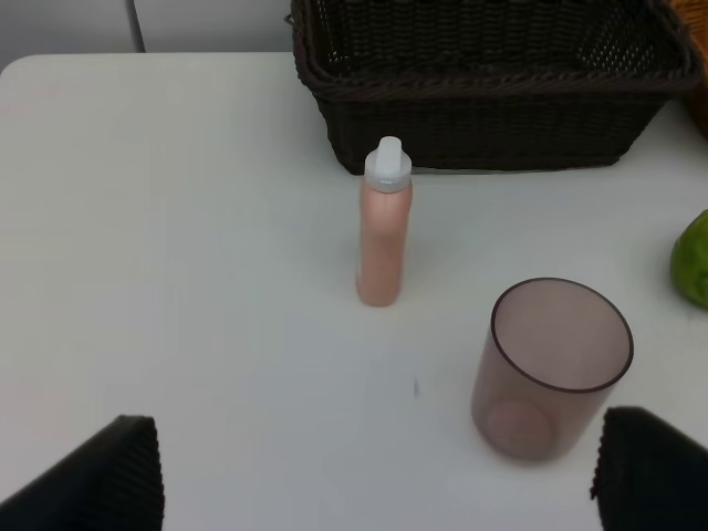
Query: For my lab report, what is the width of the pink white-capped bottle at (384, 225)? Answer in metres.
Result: 0.030 metres
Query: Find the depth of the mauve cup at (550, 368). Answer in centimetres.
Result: 40.1 centimetres
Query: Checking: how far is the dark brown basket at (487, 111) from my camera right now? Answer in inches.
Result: 19.6 inches
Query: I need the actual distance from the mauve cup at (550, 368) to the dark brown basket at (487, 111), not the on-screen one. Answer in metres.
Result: 0.202 metres
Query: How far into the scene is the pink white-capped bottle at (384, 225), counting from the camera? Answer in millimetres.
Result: 410 millimetres
